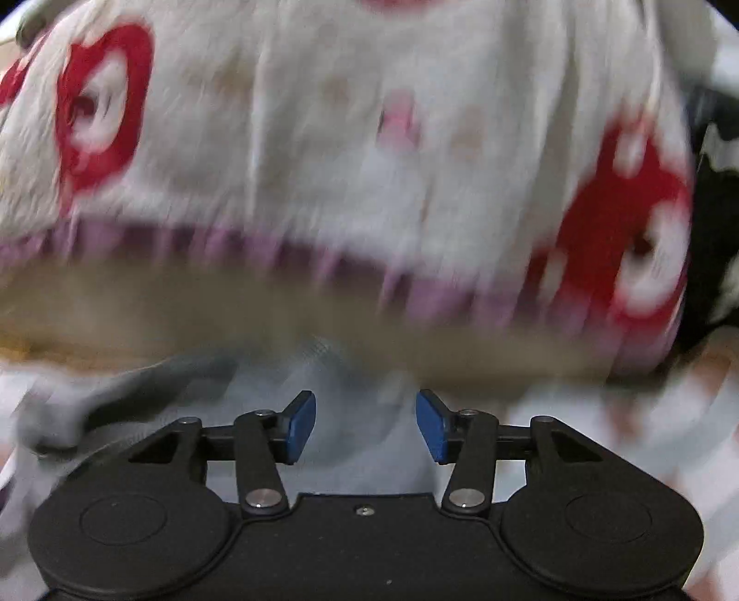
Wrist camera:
> What distance separates the purple frill at [332, 260] from the camera? Report lengths in mm. No need to be exact. Number only.
304
> What distance separates pixel [421, 187] from the camera? Report lengths in mm. No need to be exact. Number only.
256
> What distance separates pixel [244, 282] from the camera? Report lengths in mm. No need to be exact. Number only.
342
> What distance separates pixel [444, 338] from the camera? Report lengths in mm. No need to be exact. Number only.
364
> What distance separates pixel [369, 162] from the camera? Report lengths in mm. No need to be exact. Number only.
257
